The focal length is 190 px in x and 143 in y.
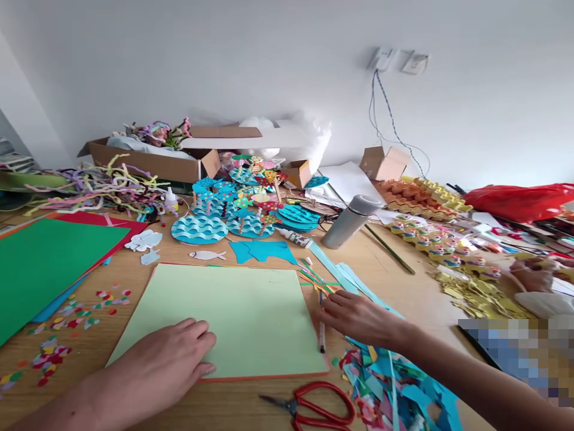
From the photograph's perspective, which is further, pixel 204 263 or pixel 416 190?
pixel 416 190

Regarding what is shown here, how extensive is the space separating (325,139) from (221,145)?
0.522 metres

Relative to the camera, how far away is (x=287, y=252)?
1.633 ft

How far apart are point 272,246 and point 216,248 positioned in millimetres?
145

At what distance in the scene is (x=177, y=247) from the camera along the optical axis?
40.6 centimetres

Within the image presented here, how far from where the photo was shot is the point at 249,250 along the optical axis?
1.517 ft

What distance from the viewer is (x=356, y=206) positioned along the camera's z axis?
48.3cm

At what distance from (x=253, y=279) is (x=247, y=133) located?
2.345 feet

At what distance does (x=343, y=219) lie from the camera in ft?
1.700

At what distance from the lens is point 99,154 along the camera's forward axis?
18.07 inches

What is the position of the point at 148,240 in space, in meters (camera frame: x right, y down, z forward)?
(-0.323, 0.079, 0.388)

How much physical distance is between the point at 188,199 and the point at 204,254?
1.037 feet

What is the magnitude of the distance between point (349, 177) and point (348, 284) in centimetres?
69.1

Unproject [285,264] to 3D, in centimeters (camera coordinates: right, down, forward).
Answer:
(-0.7, 15.7, 45.6)

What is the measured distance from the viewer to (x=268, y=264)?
44.1cm

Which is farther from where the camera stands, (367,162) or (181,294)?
(367,162)

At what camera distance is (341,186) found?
89.9 centimetres

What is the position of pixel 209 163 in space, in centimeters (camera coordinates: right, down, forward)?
(-25.8, -22.7, 57.9)

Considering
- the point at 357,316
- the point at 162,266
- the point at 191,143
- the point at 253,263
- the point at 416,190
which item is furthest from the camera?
the point at 416,190

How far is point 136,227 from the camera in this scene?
39.7cm

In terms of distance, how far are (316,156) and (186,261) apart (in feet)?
2.960

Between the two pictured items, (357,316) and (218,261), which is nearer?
(357,316)

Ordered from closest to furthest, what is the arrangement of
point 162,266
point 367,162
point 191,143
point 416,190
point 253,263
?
point 162,266
point 253,263
point 191,143
point 416,190
point 367,162
